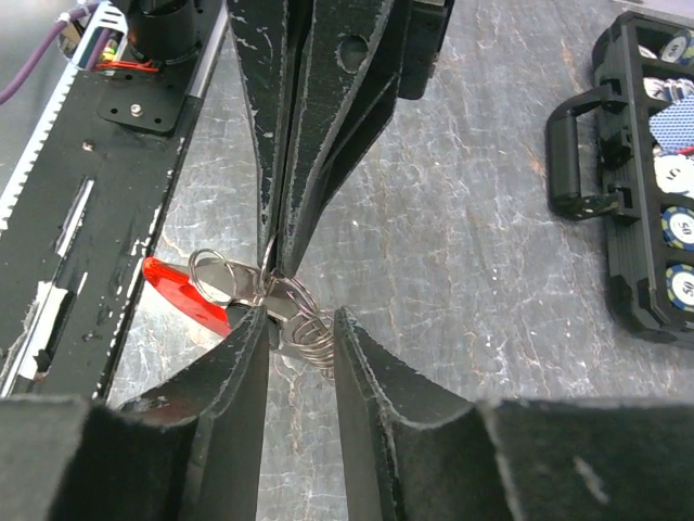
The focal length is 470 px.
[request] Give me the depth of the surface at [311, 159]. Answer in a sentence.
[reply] Seen from the camera, the surface at [311, 159] lies at a depth of 0.139 metres.
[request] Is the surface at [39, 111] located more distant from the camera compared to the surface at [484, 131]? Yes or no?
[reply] No.
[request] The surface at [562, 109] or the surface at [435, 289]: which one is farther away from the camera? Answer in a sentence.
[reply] Ranking the surface at [562, 109] and the surface at [435, 289] by depth, the farther comes out as the surface at [562, 109].
